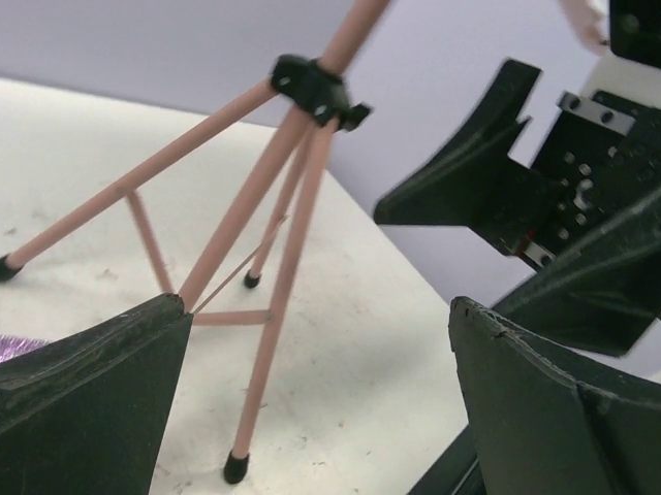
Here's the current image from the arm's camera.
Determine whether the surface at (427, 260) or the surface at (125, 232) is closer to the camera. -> the surface at (125, 232)
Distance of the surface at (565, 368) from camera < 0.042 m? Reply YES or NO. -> NO
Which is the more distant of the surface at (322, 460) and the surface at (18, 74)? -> the surface at (18, 74)
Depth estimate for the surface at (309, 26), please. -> ~0.847 m
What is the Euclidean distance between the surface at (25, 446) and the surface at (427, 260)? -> ~0.897 m
